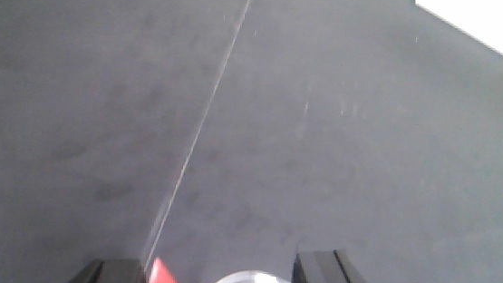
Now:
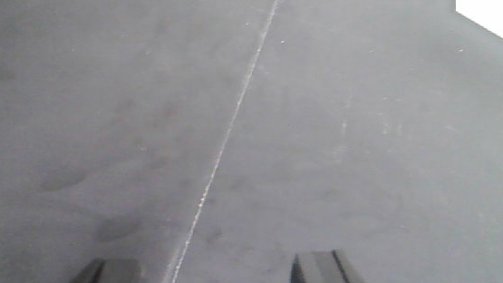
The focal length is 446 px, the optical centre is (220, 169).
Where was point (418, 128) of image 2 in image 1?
[372, 109]
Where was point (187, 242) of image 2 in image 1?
[170, 203]
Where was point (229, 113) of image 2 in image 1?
[207, 97]
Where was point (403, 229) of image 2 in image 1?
[353, 194]
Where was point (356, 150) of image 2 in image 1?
[316, 127]
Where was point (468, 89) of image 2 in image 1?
[419, 74]
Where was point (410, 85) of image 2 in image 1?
[367, 71]
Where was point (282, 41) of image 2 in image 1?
[254, 33]
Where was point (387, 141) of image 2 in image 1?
[343, 120]
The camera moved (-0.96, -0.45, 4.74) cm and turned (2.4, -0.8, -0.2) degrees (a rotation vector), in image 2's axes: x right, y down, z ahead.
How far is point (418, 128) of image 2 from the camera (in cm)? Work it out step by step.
Same point in image 1: (372, 109)
Lens distortion: small
Corrected for the turn = (372, 109) rotated by (-2.4, 0.8, 0.2) degrees = (378, 128)
Parallax in x = 378 - 418 = -40 px
Pixels from centre = 378 - 220 = 158 px
Depth = (focal length * move right - pixels from centre * move ahead) / parallax = (446 * (-0.96) - 158 * 4.74) / (-40) = (-428.16 - 748.92) / (-40) = -1177.08 / (-40) = 29.4 cm
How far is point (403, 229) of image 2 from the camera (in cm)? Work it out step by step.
Same point in image 1: (353, 194)
Lens distortion: small
Corrected for the turn = (353, 194) rotated by (-2.4, 0.8, 0.2) degrees = (360, 213)
Parallax in x = 360 - 403 = -43 px
Pixels from centre = 360 - 220 = 140 px
Depth = (focal length * move right - pixels from centre * move ahead) / parallax = (446 * (-0.96) - 140 * 4.74) / (-43) = (-428.16 - 663.6) / (-43) = -1091.76 / (-43) = 25.4 cm
